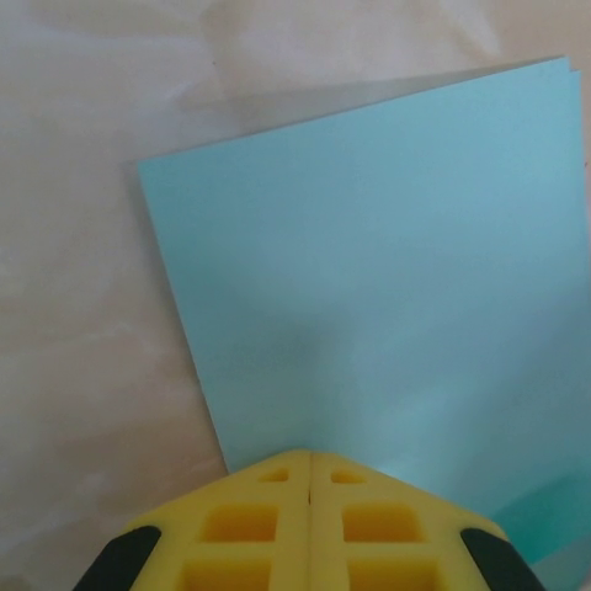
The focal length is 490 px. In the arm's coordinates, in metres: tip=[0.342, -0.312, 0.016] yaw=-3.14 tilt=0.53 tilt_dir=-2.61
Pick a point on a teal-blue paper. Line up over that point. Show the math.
Teal-blue paper: pixel (377, 264)
Where the gripper would land: (308, 473)
Offset right in the picture ≈ 0.014 m
Offset up in the picture ≈ 0.040 m
Picture right, in the arm's axes = (cos(yaw), sin(yaw)) = (cos(-3.14), sin(-3.14)) = (-1.000, -0.002)
Picture up, in the arm's axes = (-sin(yaw), cos(yaw)) = (0.002, -1.000)
Move = offset right × picture right + offset up × picture up = 0.014 × (-1.000, -0.002) + 0.040 × (0.002, -1.000) = (-0.014, -0.040) m
Goal = tip + move = (0.342, -0.312) + (-0.014, -0.040) = (0.328, -0.352) m
Distance to move = √((-0.014)² + (-0.040)²) = 0.042 m
Lined up before the move (within 0.02 m)? 0.042 ≥ 0.02, so no
